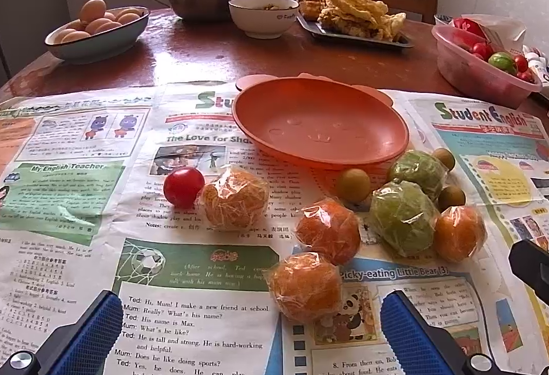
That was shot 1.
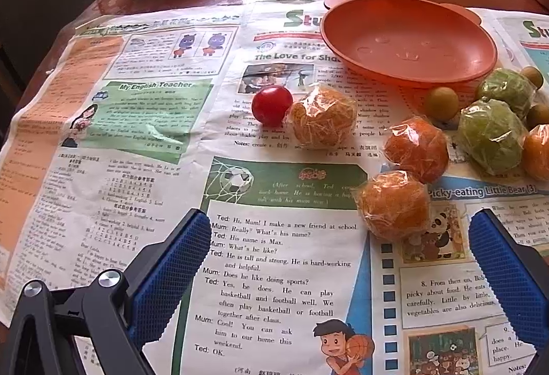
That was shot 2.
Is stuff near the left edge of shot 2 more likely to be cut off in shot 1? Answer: Yes
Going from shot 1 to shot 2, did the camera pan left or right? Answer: Left
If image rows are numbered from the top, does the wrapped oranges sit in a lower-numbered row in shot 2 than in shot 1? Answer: Yes
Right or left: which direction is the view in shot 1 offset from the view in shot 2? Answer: Right
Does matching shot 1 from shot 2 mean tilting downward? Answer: No
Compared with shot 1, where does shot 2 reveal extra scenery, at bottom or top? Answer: Bottom
